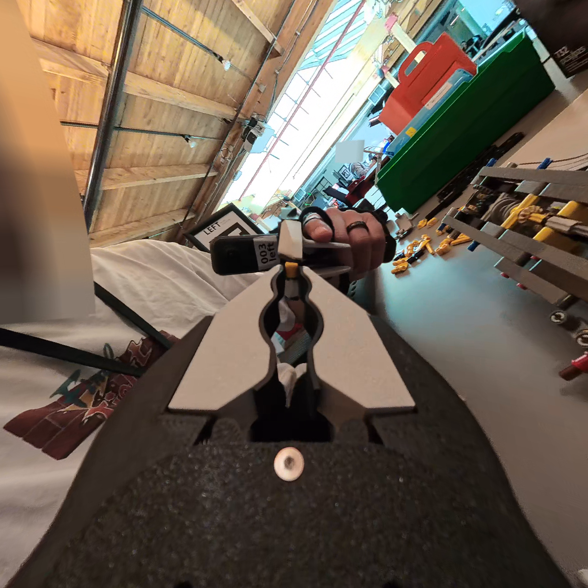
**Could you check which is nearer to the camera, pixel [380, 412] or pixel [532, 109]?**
Pixel [380, 412].

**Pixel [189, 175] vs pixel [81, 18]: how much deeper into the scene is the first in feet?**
8.4ft.

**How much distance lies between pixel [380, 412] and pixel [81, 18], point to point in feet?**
11.9ft.

